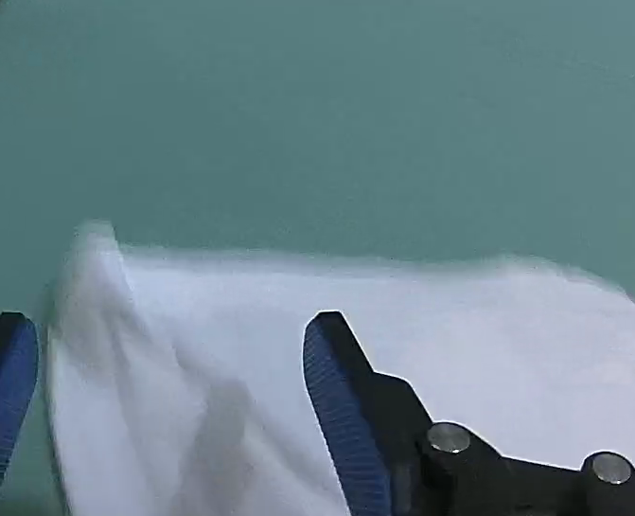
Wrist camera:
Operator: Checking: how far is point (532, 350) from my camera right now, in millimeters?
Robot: 210 mm
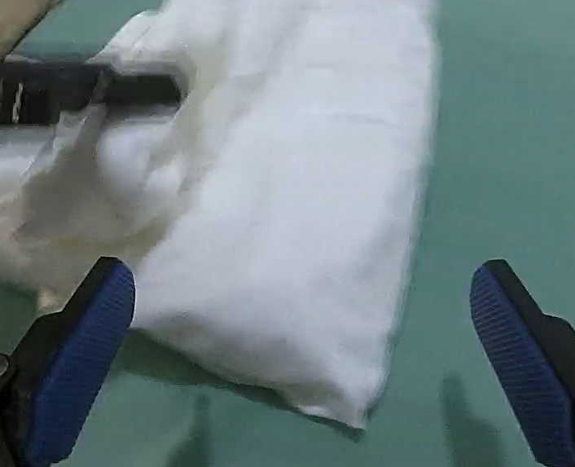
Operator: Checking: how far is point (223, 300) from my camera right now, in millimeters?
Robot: 158 mm
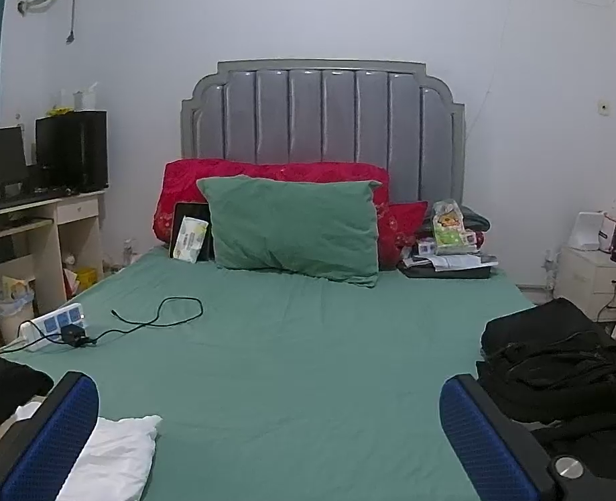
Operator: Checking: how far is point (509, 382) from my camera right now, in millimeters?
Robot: 677 mm
